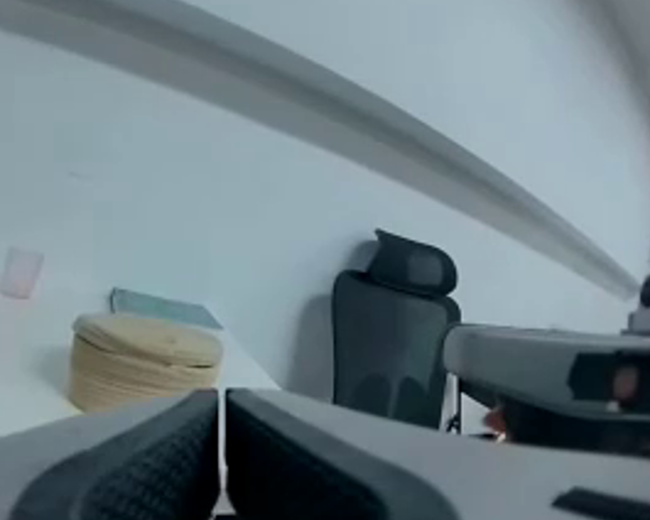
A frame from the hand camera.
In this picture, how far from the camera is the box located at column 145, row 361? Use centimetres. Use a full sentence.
Looking through the camera, the box located at column 145, row 361 is about 39.9 cm away.
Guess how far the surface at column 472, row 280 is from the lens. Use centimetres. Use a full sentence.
The range from the camera to the surface at column 472, row 280 is 163.0 cm.
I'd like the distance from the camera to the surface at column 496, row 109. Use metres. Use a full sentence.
Measured from the camera, the surface at column 496, row 109 is 1.318 m away.
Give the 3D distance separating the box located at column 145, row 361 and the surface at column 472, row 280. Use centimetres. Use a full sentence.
Between the box located at column 145, row 361 and the surface at column 472, row 280, the distance is 148.7 cm.
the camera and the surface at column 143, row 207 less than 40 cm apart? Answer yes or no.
No
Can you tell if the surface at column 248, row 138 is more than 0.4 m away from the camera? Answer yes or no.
Yes
